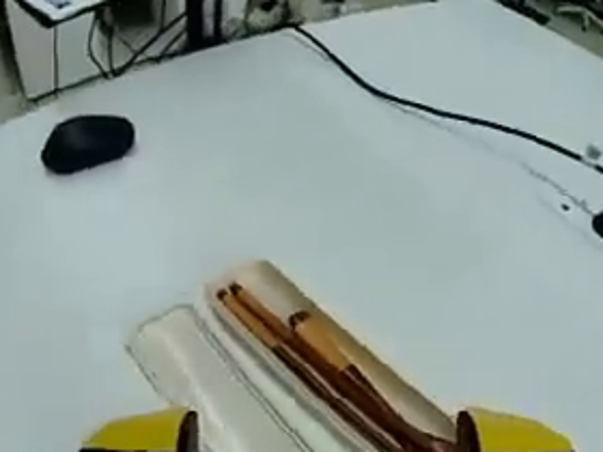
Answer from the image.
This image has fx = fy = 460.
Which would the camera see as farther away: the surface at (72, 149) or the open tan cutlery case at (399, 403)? surface at (72, 149)
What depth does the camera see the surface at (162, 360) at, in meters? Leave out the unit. 0.292
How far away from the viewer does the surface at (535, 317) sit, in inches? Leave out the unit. 13.3
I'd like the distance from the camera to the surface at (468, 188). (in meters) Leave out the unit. 0.441
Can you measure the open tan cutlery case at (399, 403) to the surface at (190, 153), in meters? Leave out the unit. 0.305
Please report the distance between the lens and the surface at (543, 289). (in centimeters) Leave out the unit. 35.7
